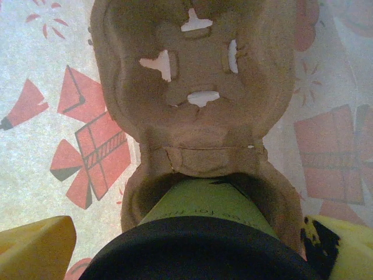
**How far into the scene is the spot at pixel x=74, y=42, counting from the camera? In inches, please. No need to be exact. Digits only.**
8

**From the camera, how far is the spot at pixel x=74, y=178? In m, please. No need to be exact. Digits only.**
0.22

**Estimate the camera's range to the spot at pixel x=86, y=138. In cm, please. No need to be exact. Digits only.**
21

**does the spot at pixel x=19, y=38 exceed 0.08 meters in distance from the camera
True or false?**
true

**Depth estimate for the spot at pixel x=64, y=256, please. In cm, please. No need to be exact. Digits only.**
9

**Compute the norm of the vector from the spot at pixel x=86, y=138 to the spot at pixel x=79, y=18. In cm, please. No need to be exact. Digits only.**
10

